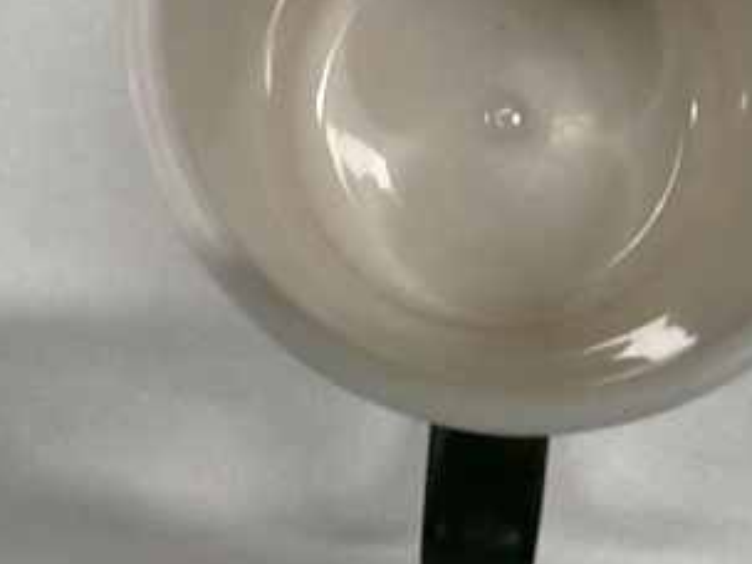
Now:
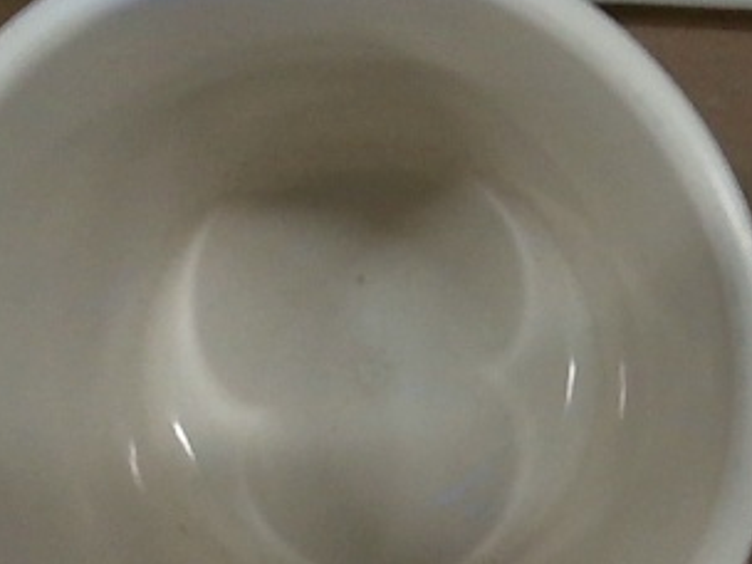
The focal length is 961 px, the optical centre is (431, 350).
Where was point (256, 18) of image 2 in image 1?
out of view
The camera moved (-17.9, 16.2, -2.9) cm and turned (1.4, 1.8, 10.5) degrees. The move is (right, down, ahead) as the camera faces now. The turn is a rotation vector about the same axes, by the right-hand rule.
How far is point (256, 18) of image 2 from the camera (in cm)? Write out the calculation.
Same point in image 1: out of view, so can't triangulate
Depth ≈ 9.9 cm
